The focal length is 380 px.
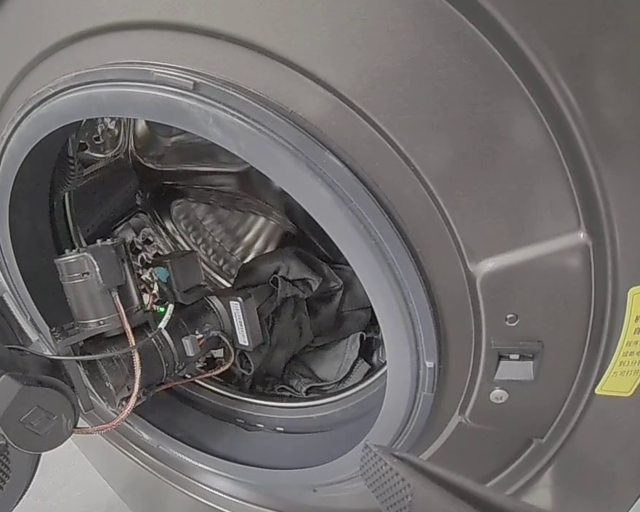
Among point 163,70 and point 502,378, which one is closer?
point 163,70

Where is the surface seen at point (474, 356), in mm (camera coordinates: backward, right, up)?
(-166, 68, -42)

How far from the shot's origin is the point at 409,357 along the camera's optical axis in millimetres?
171

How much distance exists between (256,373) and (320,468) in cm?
12.6

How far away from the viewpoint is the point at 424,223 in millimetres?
143

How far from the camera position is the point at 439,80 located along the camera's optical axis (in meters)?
0.11

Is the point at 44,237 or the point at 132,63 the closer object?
the point at 132,63

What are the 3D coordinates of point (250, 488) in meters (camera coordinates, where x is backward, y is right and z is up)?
(-0.299, -0.048, -0.204)

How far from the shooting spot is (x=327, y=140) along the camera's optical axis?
0.14 m

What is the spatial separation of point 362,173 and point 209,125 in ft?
0.20

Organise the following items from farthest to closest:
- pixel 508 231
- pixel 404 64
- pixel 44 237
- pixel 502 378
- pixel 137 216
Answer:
pixel 137 216, pixel 44 237, pixel 502 378, pixel 508 231, pixel 404 64

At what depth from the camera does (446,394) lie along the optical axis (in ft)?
0.59

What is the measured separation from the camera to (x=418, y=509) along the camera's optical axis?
0.08m

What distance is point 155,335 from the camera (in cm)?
23.3

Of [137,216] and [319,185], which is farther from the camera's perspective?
[137,216]

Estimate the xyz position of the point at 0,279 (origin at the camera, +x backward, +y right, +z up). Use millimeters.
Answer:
(-259, -285, -23)

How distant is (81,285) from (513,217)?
0.756 feet

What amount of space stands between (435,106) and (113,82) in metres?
0.13

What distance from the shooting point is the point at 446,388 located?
0.18 meters

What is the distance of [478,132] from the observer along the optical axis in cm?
11.9

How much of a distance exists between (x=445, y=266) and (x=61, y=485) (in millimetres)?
839

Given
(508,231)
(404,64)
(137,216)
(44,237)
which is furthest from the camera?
(137,216)

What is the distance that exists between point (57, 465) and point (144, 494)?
0.40 metres
